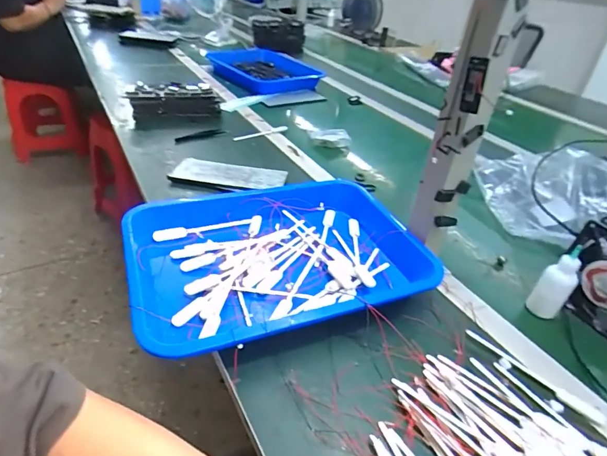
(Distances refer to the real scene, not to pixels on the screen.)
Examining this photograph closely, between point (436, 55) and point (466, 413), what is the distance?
1.459 metres

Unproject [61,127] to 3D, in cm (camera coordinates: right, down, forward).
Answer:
(-137.9, -57.1, 222.6)

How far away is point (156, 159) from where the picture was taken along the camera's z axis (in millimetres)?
746

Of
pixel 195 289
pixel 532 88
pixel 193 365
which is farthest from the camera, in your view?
pixel 532 88

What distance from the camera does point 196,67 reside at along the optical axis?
4.053 feet

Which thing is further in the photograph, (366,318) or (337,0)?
(337,0)

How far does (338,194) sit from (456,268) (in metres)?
0.212

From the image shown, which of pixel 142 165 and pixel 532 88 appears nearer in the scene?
pixel 142 165

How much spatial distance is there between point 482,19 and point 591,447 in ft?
1.385

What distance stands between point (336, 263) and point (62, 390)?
33.9cm

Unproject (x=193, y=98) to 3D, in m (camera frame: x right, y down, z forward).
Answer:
(-0.253, -0.299, 0.906)

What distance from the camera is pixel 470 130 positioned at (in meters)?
0.445

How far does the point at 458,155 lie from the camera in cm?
46.2

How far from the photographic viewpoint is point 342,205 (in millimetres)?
628

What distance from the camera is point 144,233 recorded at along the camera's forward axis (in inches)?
21.05

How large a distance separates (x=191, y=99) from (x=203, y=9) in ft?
2.702

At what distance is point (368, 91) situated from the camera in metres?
1.232

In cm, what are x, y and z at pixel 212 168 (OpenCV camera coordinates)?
(-16.6, -10.9, 71.3)

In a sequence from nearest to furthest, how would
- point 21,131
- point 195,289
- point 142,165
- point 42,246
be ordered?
1. point 195,289
2. point 142,165
3. point 42,246
4. point 21,131

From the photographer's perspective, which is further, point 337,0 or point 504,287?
point 337,0

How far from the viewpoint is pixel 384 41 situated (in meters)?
1.855

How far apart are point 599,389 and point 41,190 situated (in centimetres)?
209.1

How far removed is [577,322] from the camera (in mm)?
512
